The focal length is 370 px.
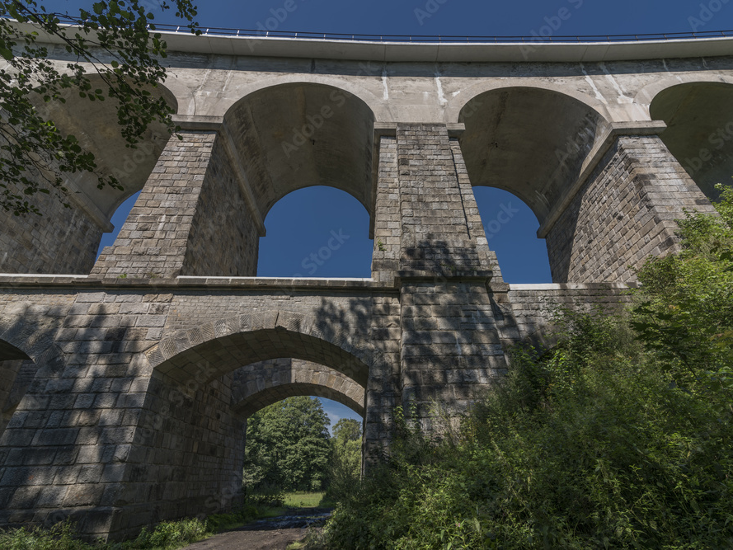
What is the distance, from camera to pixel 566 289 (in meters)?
7.79

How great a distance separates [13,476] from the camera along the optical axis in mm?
5434

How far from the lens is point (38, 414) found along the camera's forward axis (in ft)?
19.3

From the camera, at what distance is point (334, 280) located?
7.17 meters

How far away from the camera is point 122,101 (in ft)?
18.2

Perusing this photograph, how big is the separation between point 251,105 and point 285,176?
3.11 m

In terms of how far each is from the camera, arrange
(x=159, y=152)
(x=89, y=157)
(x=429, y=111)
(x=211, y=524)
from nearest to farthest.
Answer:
(x=89, y=157) < (x=211, y=524) < (x=429, y=111) < (x=159, y=152)

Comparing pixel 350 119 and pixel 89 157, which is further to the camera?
pixel 350 119

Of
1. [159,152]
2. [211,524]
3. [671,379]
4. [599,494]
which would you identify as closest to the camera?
[599,494]

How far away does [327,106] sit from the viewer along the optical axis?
11.2 meters

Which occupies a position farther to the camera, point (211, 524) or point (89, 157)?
point (211, 524)

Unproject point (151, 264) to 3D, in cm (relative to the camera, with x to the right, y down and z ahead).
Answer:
(-417, -21, 725)

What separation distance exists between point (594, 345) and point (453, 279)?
2675mm

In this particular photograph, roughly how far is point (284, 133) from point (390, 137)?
4133 millimetres

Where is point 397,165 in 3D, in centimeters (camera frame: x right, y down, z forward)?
(77, -263, 878)

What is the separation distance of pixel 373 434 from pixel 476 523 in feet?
9.20

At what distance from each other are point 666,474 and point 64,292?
914 centimetres

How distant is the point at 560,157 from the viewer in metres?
12.2

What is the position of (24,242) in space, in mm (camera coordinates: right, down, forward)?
(-8980, -868, 9919)

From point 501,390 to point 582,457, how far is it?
221 cm

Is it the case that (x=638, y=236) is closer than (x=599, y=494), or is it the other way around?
(x=599, y=494)

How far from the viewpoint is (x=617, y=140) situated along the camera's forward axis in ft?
32.3

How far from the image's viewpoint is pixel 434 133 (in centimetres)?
930
